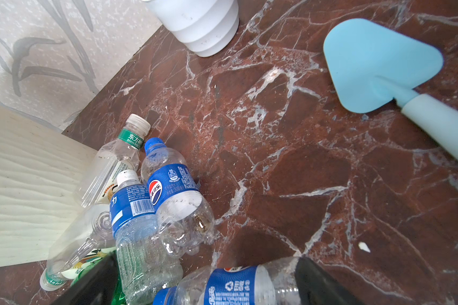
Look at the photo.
In a horizontally flipped copy of this image, which side of the blue-labelled bottle at (182, 208) would the blue trowel be on, right or left?
Answer: Left
Which direction should the blue trowel be nudged, left or right, to bring it sideways toward the white flowerpot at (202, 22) in the picture?
Answer: Left
Cropping in from just one edge, from which edge, top or bottom, would the blue-labelled bottle at (182, 208) survive longer than the white flowerpot?
Answer: Top
Turn the image a quarter turn counterclockwise. Which of the blue-labelled bottle at (182, 208) or the white flowerpot would then be further left?
Answer: The white flowerpot
